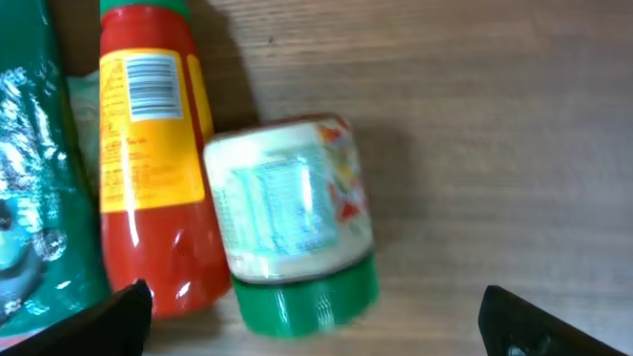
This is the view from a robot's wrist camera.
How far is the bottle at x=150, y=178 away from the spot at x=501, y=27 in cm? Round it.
Close to 18cm.

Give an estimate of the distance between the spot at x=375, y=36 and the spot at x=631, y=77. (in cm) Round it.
Somewhere around 12cm.

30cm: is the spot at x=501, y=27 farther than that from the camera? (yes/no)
no

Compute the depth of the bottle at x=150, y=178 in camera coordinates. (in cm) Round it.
Estimated at 14cm.

